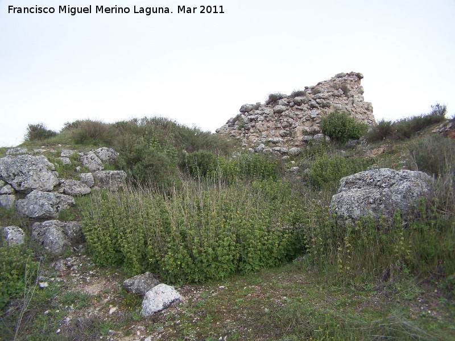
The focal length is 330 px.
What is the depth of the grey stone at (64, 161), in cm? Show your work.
Edges: (56, 159), (70, 159)
Actual size ~ 35.4 cm
Size in the image = 70 - 56 = 14 px
Depth = focal length * actual size / size in the image = 330 * 35.4 / 14 = 834.4 cm
